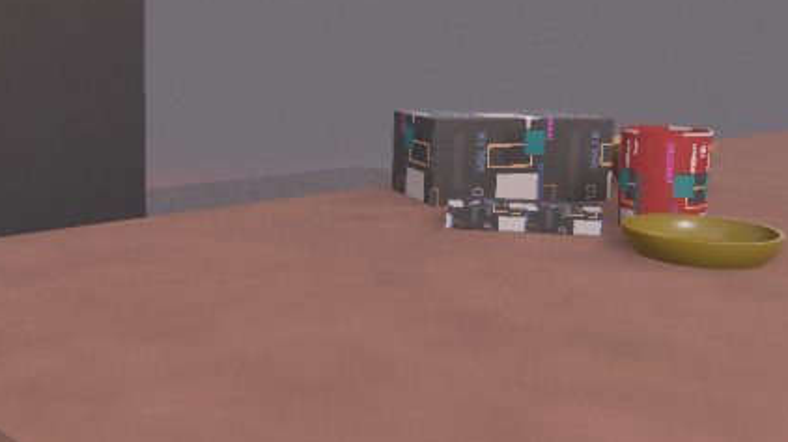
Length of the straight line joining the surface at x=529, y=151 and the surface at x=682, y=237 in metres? 0.173
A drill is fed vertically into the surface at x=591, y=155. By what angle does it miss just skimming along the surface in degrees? 0
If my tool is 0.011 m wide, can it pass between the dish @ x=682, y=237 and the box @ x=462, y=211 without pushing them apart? Yes
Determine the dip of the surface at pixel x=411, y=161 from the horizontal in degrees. 90
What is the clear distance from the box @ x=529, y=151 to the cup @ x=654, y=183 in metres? 0.085
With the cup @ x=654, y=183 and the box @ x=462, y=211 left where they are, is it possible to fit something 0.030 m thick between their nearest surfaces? No
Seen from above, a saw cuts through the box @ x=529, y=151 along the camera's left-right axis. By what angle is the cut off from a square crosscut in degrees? 69
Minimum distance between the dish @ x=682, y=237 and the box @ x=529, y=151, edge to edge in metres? 0.150
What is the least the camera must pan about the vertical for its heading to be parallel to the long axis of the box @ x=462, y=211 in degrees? 84
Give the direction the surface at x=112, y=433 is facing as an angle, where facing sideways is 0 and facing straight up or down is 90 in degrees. 90
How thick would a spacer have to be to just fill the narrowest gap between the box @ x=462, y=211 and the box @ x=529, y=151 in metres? 0.042
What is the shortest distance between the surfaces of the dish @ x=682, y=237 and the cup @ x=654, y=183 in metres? 0.007
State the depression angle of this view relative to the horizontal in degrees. 11
